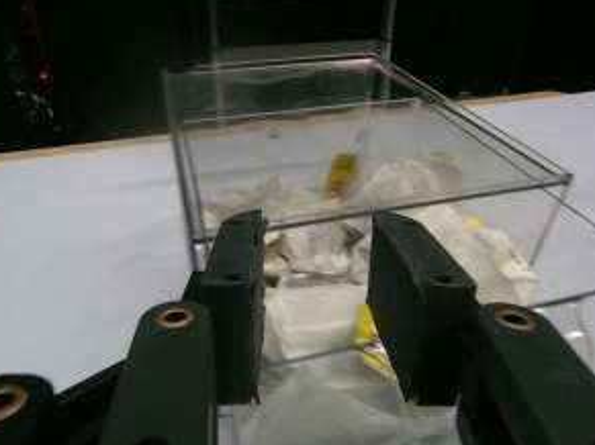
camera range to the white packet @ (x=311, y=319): 17.6 centimetres.
